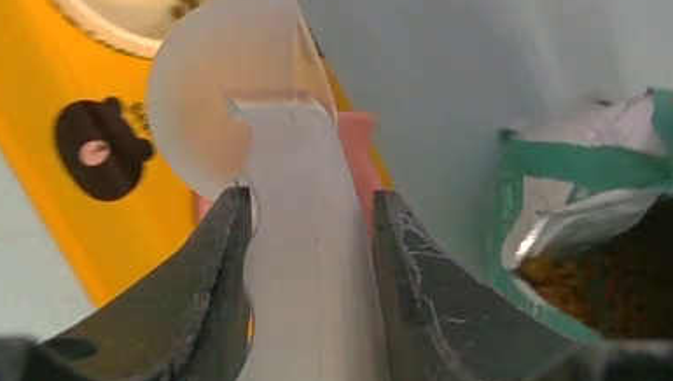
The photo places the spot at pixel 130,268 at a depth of 37.7 cm.
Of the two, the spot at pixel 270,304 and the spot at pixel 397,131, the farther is the spot at pixel 397,131.
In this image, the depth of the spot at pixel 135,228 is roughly 37.3 cm.
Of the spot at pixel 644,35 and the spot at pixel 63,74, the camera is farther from the spot at pixel 644,35.
